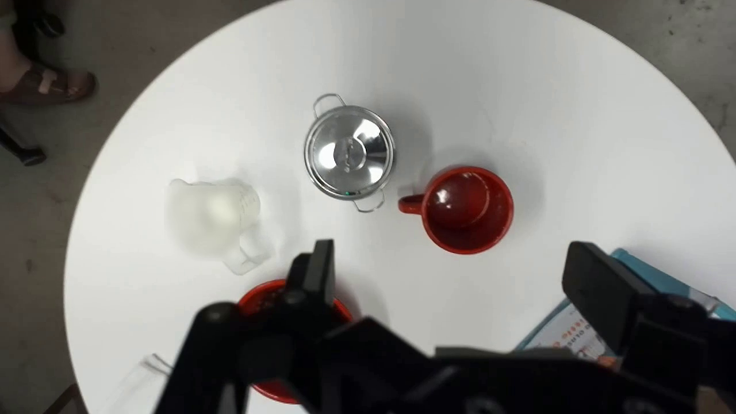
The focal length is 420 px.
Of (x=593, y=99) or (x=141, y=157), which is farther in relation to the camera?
(x=141, y=157)

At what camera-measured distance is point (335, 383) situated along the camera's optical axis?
9.5cm

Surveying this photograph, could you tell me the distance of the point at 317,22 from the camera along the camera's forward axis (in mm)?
481

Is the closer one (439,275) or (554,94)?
(554,94)

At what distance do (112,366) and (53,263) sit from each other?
121.8 cm

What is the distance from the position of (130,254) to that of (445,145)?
17.29 inches

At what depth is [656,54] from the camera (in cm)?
110.1

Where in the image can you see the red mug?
[467,210]

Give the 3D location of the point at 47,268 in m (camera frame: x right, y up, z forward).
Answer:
(-1.179, -0.220, 1.549)

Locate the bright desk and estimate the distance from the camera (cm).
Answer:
(552,86), 46.7 cm

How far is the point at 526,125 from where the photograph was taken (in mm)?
479

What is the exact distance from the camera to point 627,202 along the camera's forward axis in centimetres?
48.4

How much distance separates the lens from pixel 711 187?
470mm

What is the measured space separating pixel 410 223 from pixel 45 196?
153.9 cm

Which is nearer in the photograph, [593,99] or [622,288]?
[622,288]

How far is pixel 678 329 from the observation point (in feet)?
0.33

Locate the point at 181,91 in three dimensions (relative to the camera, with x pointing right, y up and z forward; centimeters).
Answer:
(-23.0, 14.4, 51.7)

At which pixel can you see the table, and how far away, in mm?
(517, 86), 471 mm

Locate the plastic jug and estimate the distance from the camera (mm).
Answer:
(201, 217), 459 mm

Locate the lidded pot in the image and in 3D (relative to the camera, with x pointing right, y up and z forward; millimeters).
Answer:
(349, 154), at (-20, 57, 441)

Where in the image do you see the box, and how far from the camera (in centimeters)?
(575,330), 45.5 centimeters

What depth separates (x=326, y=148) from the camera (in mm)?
444

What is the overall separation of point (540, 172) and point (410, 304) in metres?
0.23
